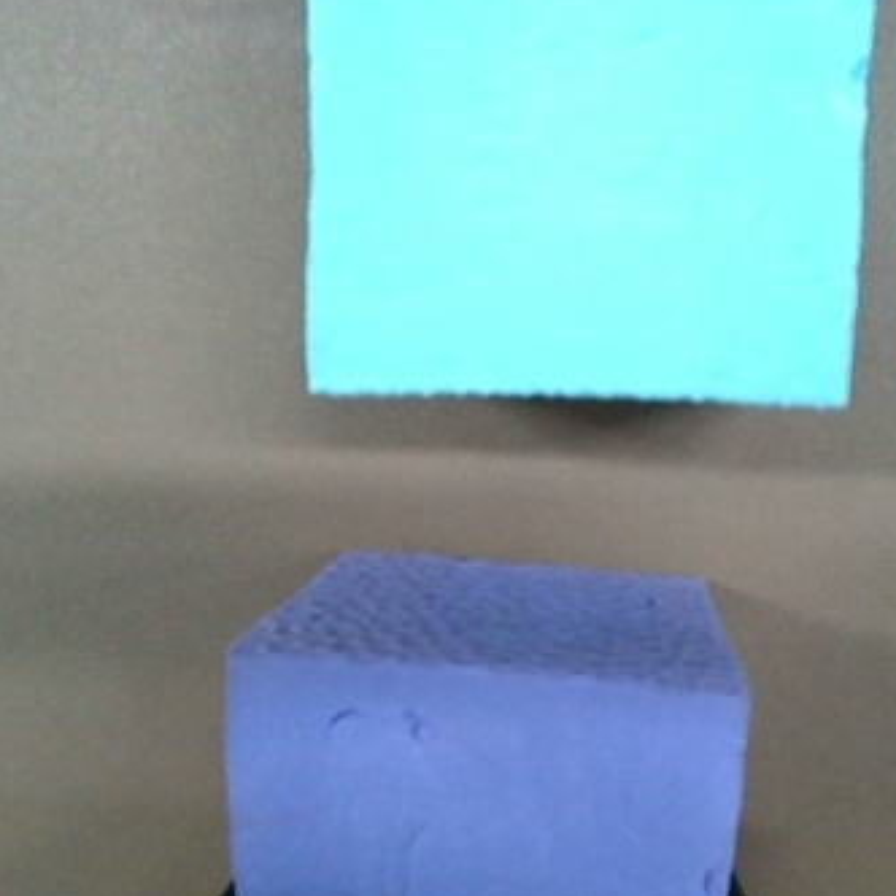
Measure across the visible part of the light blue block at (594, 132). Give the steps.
Physical size ≈ 5.7 cm
Opposite edges: (309, 132), (864, 132)
Apparent size = 864 - 309 = 555 px
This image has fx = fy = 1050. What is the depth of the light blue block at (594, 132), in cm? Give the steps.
Distance = focal length · physical size / apparent size = 1050 · 5.7 / 555 = 10.8 cm
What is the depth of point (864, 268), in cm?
16.0
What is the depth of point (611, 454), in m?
0.168
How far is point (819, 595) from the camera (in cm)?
16.9
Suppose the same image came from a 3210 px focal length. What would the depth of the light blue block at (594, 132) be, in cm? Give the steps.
Distance = focal length · physical size / apparent size = 3210 · 5.7 / 555 = 33.0 cm
